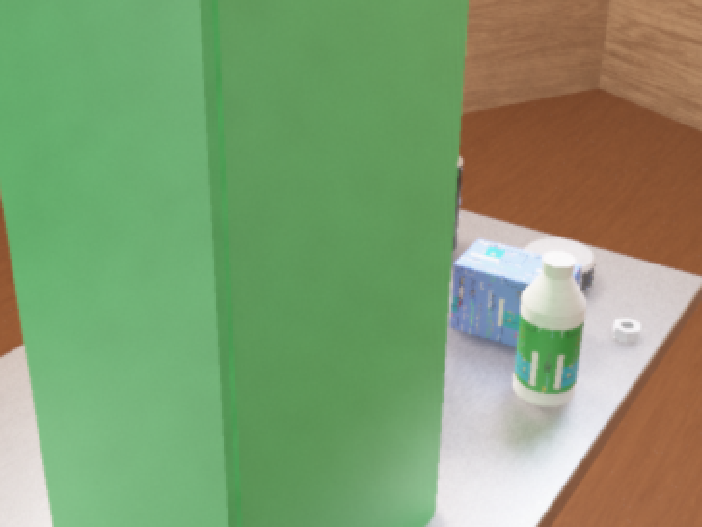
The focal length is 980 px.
Please report how much more distance separates the camera from the bottle at <550, 334> than from the spot at pixel <326, 500>. A rough figure will do.
26 cm.
Please report how much more distance separates the camera from the spot at pixel <610, 325> than from the spot at pixel <405, 80>. A rough figure will do.
50 cm.
What's the camera depth reading for the spot at pixel <70, 286>? A rough figure will do.
57 cm.
Does the spot at pixel <276, 292> lie beyond 20 cm of the camera?
Yes.
What distance separates the bottle at <550, 334> from the spot at pixel <323, 199>? A rough figure will do.
43 cm.
